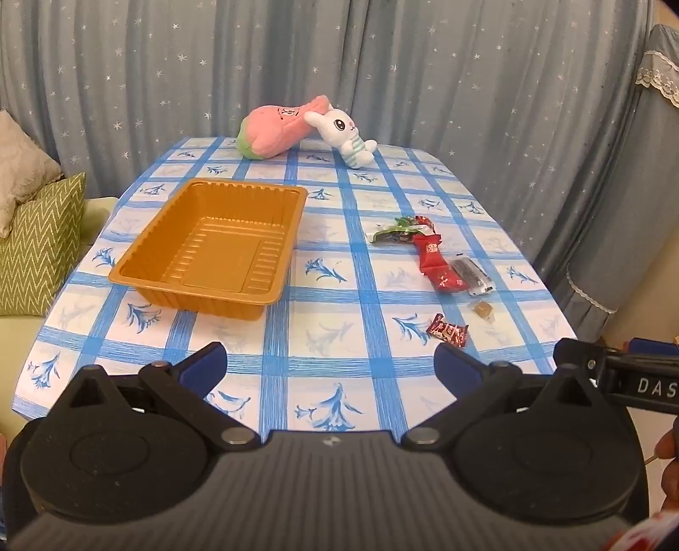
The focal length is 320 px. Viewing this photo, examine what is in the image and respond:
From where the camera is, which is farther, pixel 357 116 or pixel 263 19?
pixel 357 116

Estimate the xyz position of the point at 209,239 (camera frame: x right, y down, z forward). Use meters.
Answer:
(-0.196, -0.047, 0.487)

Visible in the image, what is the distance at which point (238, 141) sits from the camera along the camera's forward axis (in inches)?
28.23

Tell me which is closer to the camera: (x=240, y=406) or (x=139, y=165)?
(x=240, y=406)

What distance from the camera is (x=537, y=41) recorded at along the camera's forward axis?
2.439ft

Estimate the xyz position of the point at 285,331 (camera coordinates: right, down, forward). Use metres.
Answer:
(-0.053, 0.075, 0.370)

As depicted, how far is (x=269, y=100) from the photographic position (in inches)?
36.27

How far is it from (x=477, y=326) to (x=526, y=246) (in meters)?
1.118

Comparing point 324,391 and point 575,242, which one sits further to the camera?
point 575,242

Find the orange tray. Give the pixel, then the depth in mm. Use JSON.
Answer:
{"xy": [212, 248], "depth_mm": 471}

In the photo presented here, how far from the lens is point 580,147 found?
0.914 m

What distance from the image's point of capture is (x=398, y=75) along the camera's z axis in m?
0.809

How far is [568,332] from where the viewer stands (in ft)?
1.309

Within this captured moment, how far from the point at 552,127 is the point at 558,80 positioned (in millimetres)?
203

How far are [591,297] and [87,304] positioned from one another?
5.650 feet

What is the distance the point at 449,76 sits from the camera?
855 mm

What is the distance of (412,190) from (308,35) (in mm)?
552

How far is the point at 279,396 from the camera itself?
304mm
